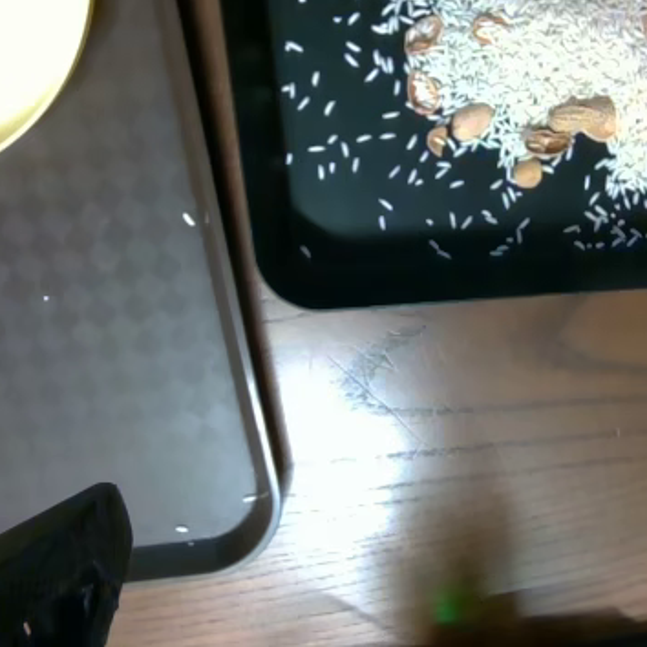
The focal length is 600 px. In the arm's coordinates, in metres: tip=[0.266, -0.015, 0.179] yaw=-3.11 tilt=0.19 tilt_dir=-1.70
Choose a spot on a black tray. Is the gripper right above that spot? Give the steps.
Black tray: pixel (339, 264)
Spot straight below the gripper: (399, 309)
Error right in the picture ≈ -0.029 m
Error up in the picture ≈ 0.014 m
Picture right, in the arm's axes = (cos(yaw), sin(yaw)) = (cos(-3.11), sin(-3.11)) = (-1.000, -0.032)
Picture up, in the arm's axes = (-sin(yaw), cos(yaw)) = (0.032, -1.000)
Move = error right × picture right + error up × picture up = -0.029 × (-1.000, -0.032) + 0.014 × (0.032, -1.000) = (0.029, -0.013) m
New position = tip + move = (0.266, -0.015) + (0.029, -0.013) = (0.295, -0.028) m
Distance to move = √(0.029² + (-0.013)²) = 0.032 m
Lined up (within 0.02 m)? 0.032 ≥ 0.02, so no
